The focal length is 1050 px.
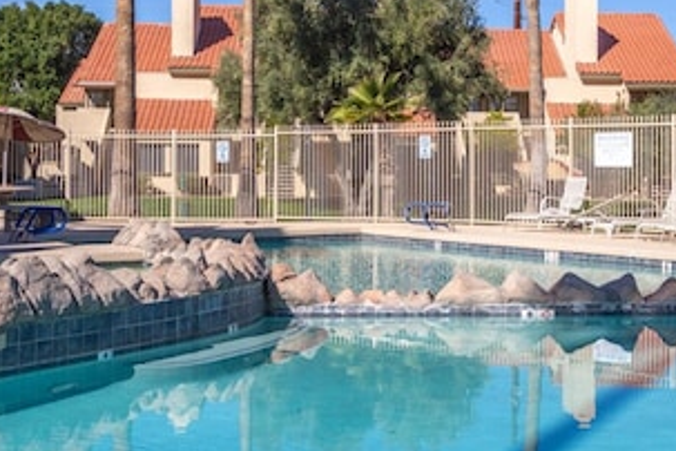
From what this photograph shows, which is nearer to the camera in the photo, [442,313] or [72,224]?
[442,313]

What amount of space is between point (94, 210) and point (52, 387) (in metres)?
17.9

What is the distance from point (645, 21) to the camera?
38.9 meters

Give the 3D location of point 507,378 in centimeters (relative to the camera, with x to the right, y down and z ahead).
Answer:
(110, 99, 676)

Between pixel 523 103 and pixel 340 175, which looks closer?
pixel 340 175

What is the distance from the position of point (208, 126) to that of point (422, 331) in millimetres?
26736

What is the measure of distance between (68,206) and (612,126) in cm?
1144

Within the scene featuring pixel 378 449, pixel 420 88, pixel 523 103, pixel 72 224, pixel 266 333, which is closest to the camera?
pixel 378 449

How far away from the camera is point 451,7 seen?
2342 cm

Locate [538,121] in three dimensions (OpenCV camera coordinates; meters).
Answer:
(3.70, -1.91, 18.96)

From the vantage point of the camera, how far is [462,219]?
2052 centimetres

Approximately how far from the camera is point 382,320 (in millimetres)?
9065

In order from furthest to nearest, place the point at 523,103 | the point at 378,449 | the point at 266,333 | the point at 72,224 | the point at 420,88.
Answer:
the point at 523,103
the point at 420,88
the point at 72,224
the point at 266,333
the point at 378,449

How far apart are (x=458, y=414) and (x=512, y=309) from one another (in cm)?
335

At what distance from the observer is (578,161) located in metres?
19.5

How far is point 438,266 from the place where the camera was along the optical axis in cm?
1420

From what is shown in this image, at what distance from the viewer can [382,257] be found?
15.6 metres

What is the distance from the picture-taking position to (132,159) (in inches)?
830

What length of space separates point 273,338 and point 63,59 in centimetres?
4543

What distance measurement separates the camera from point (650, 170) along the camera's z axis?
1766cm

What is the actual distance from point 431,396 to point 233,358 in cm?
179

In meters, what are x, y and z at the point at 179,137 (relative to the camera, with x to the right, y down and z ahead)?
(-3.21, -1.82, 21.77)

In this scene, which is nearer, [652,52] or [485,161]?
[485,161]
